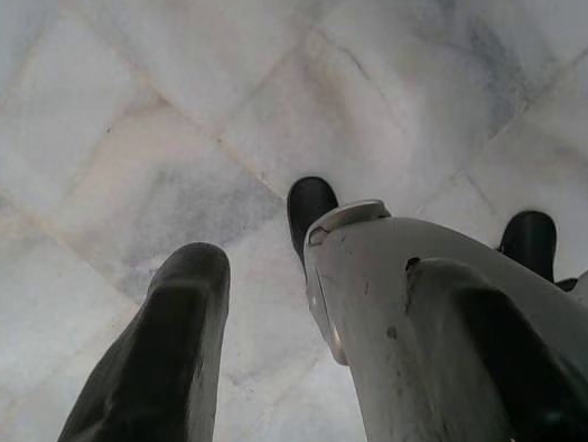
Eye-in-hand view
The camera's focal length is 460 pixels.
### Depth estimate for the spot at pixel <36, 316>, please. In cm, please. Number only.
63.2

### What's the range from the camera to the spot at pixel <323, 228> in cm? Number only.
37.0

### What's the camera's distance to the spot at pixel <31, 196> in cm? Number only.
61.8

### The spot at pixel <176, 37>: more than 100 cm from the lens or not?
no

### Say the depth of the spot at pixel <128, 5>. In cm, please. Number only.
60.0

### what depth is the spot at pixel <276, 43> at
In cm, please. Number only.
60.8

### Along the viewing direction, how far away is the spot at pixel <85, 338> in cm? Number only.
63.7

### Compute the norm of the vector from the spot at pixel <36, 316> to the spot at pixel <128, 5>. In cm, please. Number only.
45.4

